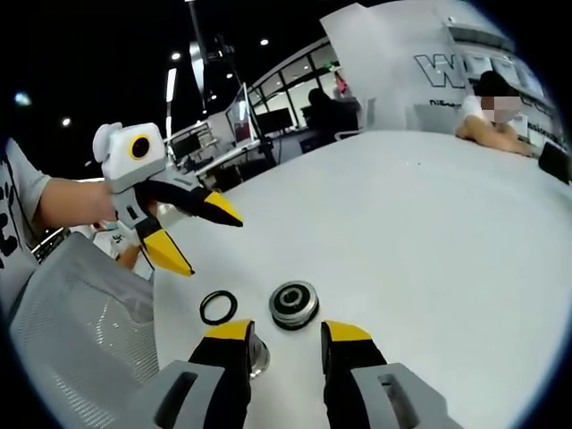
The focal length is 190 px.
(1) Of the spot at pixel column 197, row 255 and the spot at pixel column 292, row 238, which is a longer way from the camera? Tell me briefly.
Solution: I'd go with the spot at pixel column 197, row 255.
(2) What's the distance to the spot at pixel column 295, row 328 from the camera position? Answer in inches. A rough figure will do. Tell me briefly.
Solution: Roughly 6 inches from the viewpoint.
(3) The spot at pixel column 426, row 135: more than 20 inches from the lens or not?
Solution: yes
